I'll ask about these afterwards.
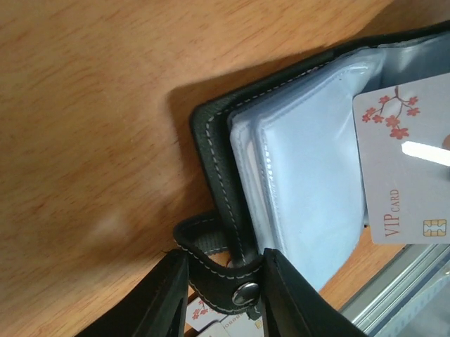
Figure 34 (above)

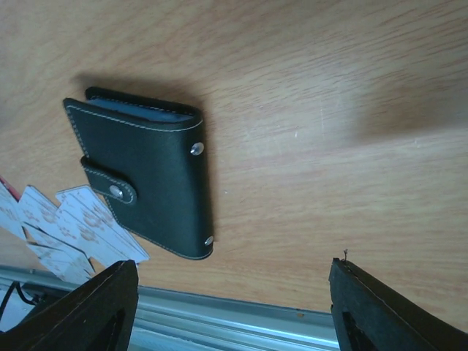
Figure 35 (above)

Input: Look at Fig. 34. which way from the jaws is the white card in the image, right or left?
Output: right
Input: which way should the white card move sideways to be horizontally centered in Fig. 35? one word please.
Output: right
